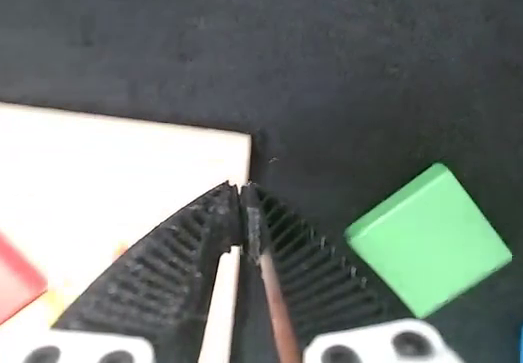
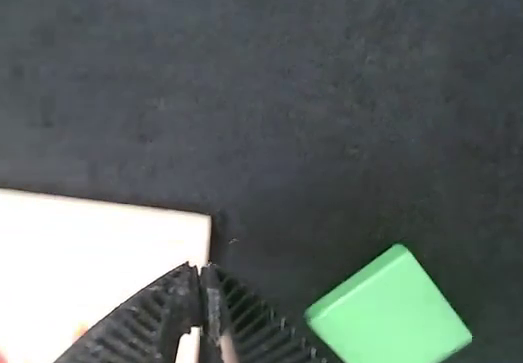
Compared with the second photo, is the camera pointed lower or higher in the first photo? Lower.
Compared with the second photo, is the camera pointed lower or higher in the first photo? Lower.
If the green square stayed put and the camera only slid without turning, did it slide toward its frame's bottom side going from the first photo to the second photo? No.
